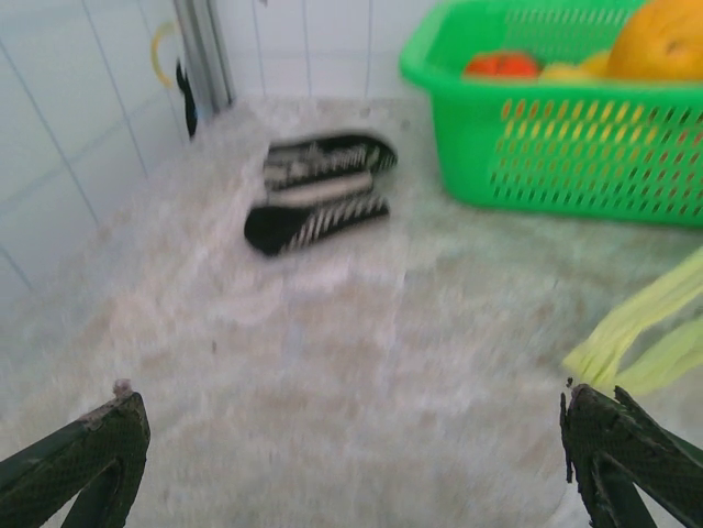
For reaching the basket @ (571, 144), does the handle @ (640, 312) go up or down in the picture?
up
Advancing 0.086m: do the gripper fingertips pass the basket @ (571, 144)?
nope
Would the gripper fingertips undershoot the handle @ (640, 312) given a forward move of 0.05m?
yep
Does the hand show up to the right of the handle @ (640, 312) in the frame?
nope
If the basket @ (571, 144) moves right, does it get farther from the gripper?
yep
